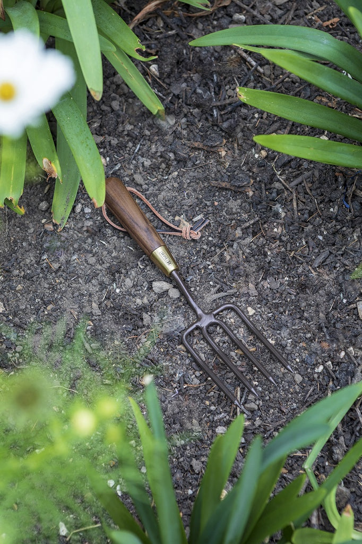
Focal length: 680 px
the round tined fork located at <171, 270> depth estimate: 78 centimeters.
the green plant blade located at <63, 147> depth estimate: 77 centimeters.
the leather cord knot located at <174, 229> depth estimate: 81 centimeters.
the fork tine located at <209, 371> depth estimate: 76 centimeters.
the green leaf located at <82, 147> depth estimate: 72 centimeters.
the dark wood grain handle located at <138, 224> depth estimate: 78 centimeters.
